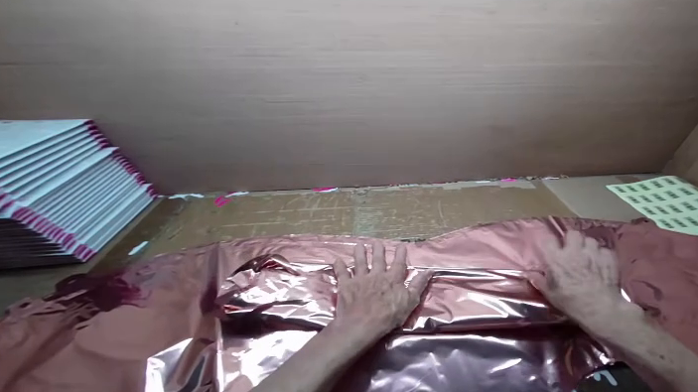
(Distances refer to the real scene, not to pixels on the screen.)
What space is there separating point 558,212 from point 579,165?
0.199 metres

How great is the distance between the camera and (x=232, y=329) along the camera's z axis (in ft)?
1.245

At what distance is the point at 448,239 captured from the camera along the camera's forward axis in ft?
1.501

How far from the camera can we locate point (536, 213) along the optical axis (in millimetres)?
478

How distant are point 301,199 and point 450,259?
31.0 cm

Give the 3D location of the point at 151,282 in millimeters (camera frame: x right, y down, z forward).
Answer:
(-242, 147, 474)

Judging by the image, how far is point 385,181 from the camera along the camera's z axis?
2.066ft

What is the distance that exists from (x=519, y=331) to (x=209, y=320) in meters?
0.341

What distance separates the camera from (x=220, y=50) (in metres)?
0.498

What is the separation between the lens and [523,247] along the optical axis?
0.416 metres

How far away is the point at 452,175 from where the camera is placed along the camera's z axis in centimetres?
60.7

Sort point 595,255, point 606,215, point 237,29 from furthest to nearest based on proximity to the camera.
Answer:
point 606,215
point 237,29
point 595,255

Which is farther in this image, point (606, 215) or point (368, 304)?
point (606, 215)

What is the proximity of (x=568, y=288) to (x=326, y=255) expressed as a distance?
1.035 feet

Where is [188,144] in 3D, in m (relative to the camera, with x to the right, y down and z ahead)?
(-0.254, -0.111, 0.606)

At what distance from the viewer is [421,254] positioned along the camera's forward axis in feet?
1.449

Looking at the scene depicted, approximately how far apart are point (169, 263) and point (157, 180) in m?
0.243

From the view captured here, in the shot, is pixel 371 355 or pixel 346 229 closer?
pixel 371 355

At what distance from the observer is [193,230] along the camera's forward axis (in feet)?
1.879

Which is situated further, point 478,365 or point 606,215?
point 606,215

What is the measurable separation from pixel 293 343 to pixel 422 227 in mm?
264

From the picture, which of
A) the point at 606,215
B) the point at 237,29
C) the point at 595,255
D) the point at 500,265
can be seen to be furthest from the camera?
the point at 606,215

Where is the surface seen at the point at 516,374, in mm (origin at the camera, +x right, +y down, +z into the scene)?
(160, 232, 271)
